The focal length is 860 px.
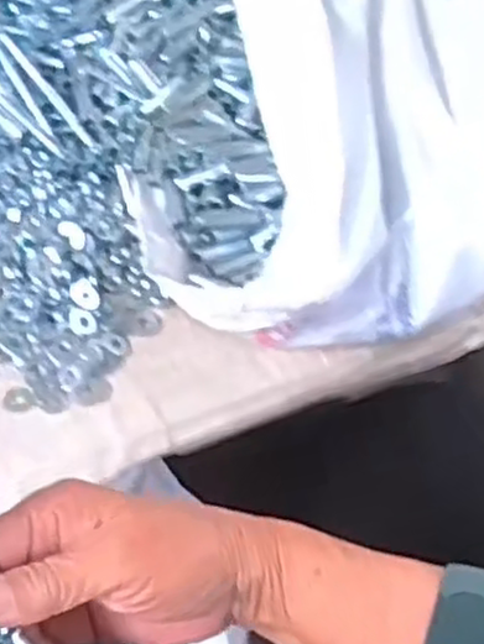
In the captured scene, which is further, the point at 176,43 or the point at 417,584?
the point at 176,43

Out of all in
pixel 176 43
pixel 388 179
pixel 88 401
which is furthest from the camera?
pixel 176 43

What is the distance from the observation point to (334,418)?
0.724 metres

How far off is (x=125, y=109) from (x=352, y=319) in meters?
0.235

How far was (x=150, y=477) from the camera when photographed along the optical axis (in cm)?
64.1

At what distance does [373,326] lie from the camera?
59.1 centimetres

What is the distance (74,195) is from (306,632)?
378mm

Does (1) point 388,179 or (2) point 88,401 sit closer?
(2) point 88,401

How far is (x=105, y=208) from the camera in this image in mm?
617

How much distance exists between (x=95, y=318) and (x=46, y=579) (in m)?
0.271

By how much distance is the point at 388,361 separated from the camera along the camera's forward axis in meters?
0.597

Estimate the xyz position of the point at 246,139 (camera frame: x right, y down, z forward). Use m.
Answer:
(0.003, -0.133, 0.637)

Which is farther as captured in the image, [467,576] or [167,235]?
[167,235]

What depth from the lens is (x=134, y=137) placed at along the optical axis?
2.094 ft

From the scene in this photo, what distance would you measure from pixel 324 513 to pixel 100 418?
0.267 meters

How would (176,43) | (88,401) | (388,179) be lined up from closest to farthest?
(88,401)
(388,179)
(176,43)

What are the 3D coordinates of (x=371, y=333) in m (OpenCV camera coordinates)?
(0.088, 0.008, 0.592)

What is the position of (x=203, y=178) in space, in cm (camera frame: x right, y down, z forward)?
(-2.8, -10.4, 63.2)

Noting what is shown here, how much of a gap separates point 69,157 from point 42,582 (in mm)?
391

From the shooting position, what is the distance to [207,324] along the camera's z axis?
58.7 cm

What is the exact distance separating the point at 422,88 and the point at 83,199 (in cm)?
24.8

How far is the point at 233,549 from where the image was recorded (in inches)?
13.73

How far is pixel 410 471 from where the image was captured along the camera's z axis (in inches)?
27.08
